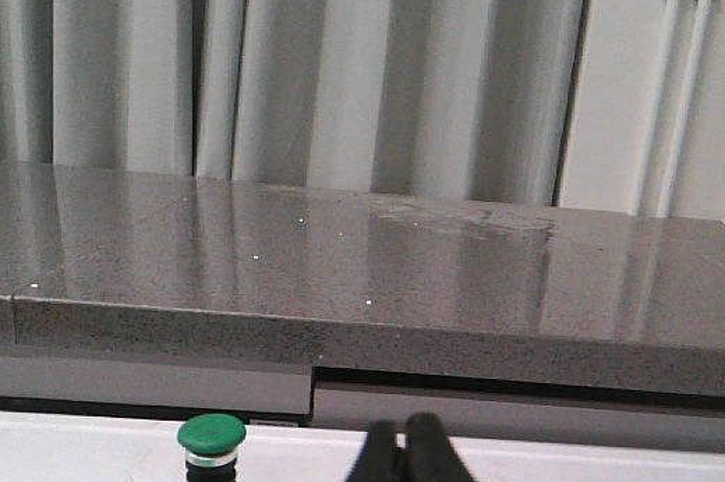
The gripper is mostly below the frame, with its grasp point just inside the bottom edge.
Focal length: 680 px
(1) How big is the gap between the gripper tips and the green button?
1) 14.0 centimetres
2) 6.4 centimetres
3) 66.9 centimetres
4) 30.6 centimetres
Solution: 4
